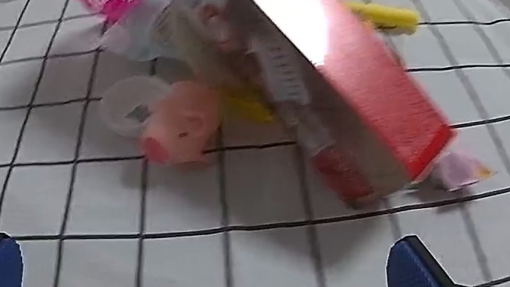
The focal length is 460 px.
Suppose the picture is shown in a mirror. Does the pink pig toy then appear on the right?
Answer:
yes
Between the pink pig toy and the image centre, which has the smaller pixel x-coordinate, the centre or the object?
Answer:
the object
